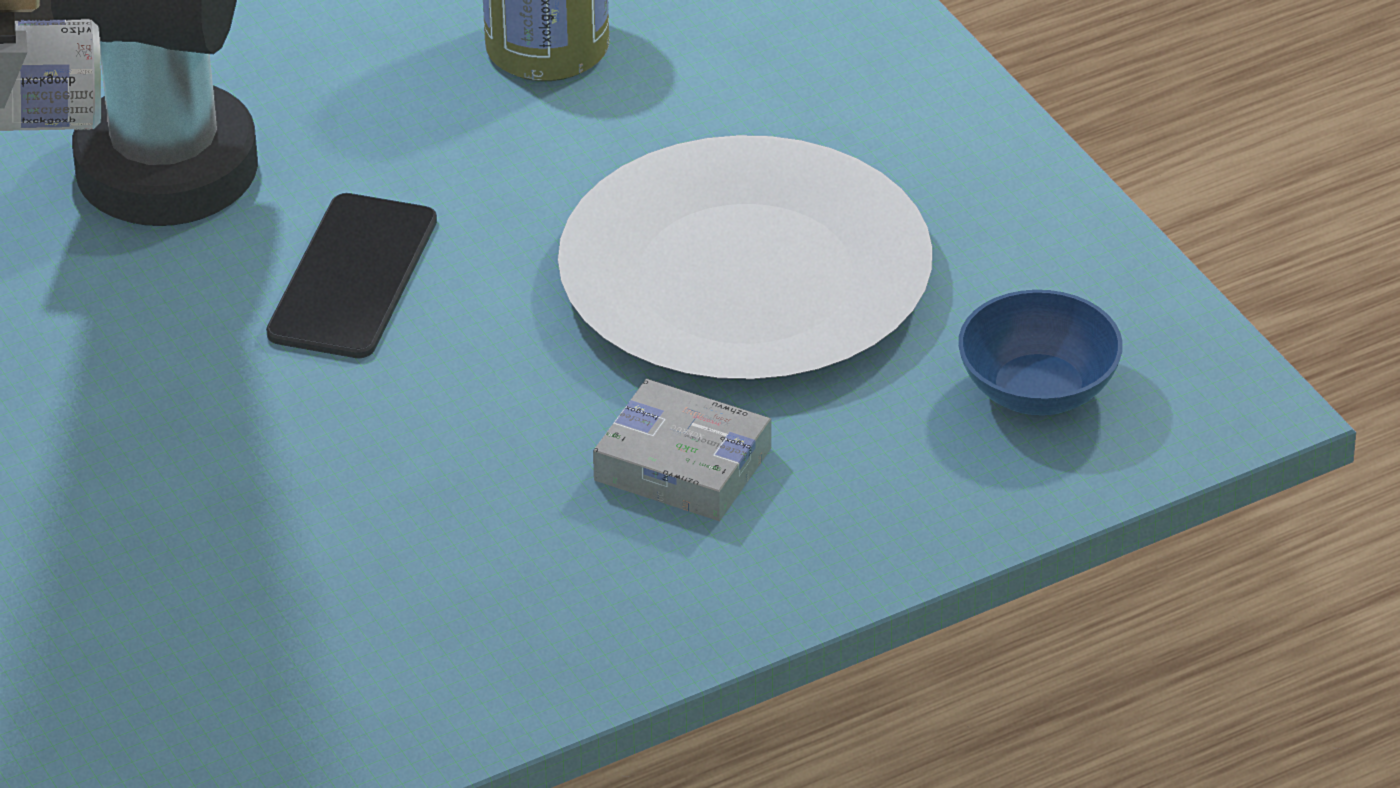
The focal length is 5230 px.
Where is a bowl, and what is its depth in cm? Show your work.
Position in the image: (1040, 350)
Opposite edges: (960, 352), (1121, 352)
Size in the image = 1121 - 960 = 161 px
True size ~ 10.3 cm
Depth = focal length * true size / size in the image = 5230 * 10.3 / 161 = 334.6 cm
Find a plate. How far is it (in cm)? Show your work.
Position in the image: (745, 256)
Opposite edges: (559, 257), (931, 257)
Size in the image = 931 - 559 = 372 px
True size ~ 24.5 cm
Depth = focal length * true size / size in the image = 5230 * 24.5 / 372 = 344.4 cm
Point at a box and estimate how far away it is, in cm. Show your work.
Position in the image: (682, 449)
Opposite edges: (611, 426), (753, 472)
Size in the image = sqrt((753 - 611)**2 + (472 - 426)**2) = 149 px
True size ~ 9.5 cm
Depth = focal length * true size / size in the image = 5230 * 9.5 / 149 = 333.5 cm
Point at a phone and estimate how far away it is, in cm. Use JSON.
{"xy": [352, 275], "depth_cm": 346.2}
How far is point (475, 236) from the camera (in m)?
3.503
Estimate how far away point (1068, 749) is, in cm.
411.7
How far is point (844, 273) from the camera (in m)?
3.463
